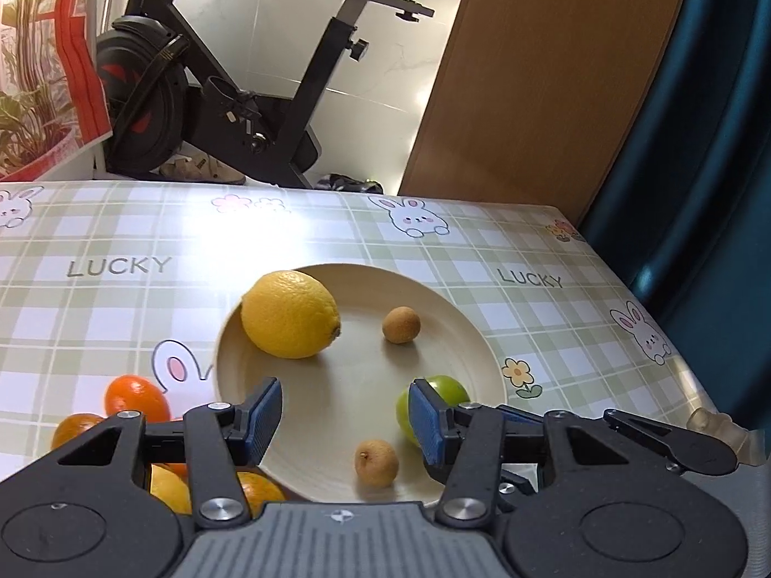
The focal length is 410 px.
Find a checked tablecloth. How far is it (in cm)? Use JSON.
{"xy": [75, 304], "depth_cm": 26.4}
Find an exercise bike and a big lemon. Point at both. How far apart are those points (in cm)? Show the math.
Exercise bike: at (241, 99), depth ≈ 75.1 cm
Big lemon: at (290, 315), depth ≈ 24.2 cm
Offset in the image plane ≈ 43.5 cm
Depth offset = 75.1 - 24.2 = 50.9 cm
Distance = sqrt(offset in the image plane^2 + depth offset^2) = sqrt(43.5^2 + 50.9^2) = 67.0 cm
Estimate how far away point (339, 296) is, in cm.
31.6
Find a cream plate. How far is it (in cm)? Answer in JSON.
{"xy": [351, 392], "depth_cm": 26.4}
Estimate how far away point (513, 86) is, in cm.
50.6
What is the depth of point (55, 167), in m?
0.82
